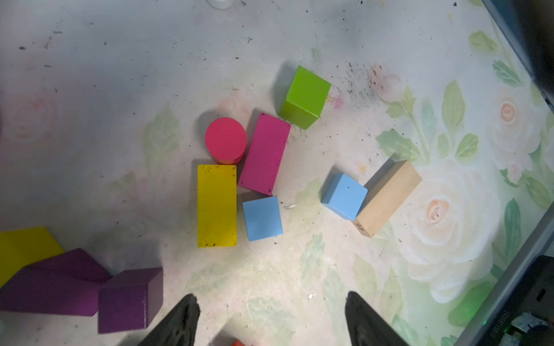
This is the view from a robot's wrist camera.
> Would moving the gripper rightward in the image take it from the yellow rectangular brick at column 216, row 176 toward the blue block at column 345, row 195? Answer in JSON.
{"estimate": "yes"}
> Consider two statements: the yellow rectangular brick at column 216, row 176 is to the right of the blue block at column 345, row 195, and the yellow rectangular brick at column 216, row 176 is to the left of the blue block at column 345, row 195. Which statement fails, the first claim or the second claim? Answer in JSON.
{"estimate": "the first claim"}
